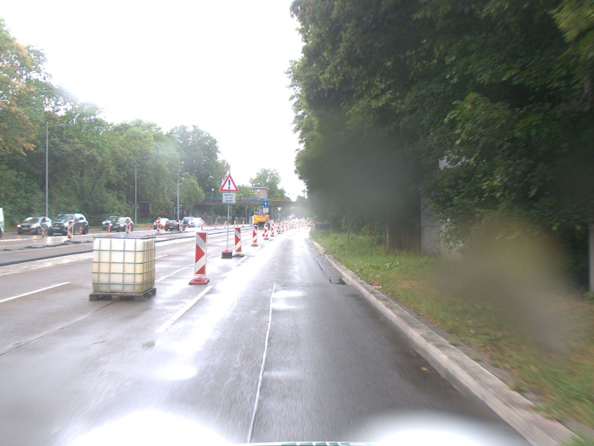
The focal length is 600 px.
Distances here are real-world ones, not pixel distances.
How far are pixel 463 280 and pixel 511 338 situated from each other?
19.9 feet

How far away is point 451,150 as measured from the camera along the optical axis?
12.2 metres

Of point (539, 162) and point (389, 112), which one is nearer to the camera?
point (539, 162)

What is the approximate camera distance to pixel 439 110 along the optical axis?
1294cm

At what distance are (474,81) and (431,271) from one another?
4.95 metres

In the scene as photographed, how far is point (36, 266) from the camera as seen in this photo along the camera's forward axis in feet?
65.2

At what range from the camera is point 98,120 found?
6711 cm

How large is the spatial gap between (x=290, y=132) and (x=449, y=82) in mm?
50914

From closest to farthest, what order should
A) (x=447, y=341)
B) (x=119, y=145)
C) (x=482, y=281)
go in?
(x=447, y=341)
(x=482, y=281)
(x=119, y=145)

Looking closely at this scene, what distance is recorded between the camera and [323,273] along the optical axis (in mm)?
18428

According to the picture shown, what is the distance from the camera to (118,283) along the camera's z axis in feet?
37.9

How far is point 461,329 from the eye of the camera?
7691 mm

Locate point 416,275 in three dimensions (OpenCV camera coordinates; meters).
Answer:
(2.78, 1.17, 13.98)

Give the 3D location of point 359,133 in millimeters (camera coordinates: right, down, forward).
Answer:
(2205, -3006, 21214)

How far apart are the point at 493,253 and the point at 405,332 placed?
377 centimetres

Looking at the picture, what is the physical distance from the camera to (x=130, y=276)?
1153 centimetres

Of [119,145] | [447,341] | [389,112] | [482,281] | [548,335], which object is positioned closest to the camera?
[548,335]

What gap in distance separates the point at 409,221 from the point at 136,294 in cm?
1495

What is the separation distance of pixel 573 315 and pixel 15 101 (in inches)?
1901

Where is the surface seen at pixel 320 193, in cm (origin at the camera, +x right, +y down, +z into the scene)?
(204, -237, 5120)

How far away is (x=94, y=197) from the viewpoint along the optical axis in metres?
73.0

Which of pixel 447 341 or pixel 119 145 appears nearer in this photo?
pixel 447 341

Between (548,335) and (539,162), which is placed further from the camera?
(539,162)
